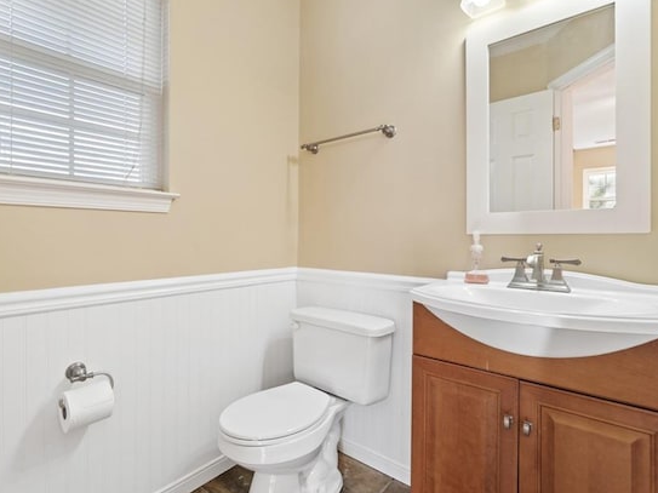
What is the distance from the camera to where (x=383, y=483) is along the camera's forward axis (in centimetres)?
157

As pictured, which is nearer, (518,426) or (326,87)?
(518,426)

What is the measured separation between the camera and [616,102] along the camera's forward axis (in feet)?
3.59

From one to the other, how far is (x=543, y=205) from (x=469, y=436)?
0.81m

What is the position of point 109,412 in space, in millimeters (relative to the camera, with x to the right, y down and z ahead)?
(-724, 549, 1194)

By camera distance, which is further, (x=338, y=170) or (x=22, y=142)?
(x=338, y=170)

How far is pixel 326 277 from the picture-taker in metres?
1.88

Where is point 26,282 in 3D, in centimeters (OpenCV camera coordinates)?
(-95, 11, 114)

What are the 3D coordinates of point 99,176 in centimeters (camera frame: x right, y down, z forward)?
(-85, -26, 134)

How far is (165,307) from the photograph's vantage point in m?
1.47

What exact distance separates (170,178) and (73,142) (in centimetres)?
33

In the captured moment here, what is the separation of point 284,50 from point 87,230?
4.51 feet

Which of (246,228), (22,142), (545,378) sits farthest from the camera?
(246,228)

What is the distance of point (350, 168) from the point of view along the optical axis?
1796mm

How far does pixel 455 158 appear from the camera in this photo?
1444mm

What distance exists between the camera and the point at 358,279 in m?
1.74

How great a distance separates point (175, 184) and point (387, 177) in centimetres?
92

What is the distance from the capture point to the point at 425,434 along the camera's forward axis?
1115mm

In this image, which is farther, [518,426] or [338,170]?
[338,170]

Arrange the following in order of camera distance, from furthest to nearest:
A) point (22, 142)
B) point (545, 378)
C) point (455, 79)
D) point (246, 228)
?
point (246, 228) > point (455, 79) > point (22, 142) > point (545, 378)

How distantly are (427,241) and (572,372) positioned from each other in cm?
76

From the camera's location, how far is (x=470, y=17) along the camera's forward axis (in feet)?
4.57

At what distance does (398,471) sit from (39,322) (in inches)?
59.6
